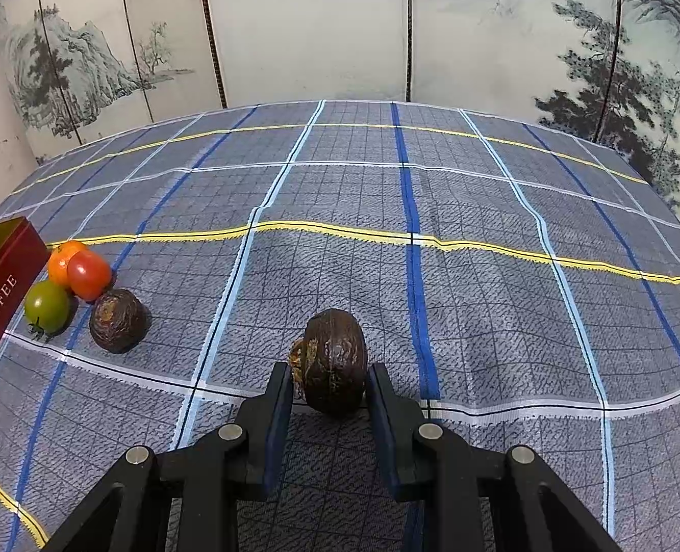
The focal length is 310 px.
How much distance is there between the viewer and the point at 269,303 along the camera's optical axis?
6.33 inches

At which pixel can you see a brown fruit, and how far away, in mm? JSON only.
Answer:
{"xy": [117, 320], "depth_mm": 132}

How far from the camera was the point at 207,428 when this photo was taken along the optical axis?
114 mm

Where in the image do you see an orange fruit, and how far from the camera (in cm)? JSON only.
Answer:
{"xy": [61, 263], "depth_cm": 15.6}

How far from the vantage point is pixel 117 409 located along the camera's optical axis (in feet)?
0.381

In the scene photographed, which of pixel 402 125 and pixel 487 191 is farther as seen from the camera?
pixel 402 125

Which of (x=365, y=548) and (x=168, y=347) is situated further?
(x=168, y=347)

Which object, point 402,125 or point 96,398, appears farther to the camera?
point 402,125

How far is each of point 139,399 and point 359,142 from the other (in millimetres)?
292

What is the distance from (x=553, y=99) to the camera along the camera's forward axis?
20.44 inches

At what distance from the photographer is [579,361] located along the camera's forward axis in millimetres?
126

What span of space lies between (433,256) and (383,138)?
18.6 centimetres

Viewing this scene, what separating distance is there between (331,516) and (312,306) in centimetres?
10.0

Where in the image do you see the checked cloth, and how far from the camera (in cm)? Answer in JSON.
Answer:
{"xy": [483, 303], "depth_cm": 15.6}

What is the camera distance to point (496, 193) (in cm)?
23.3

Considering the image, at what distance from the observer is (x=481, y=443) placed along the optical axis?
0.345 feet

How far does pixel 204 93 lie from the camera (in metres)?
0.745

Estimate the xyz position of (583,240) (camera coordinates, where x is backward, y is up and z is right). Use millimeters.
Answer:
(-192, 30, 193)

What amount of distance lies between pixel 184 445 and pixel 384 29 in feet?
2.665

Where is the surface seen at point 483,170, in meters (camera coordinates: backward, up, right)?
(-0.261, 0.100, 0.135)
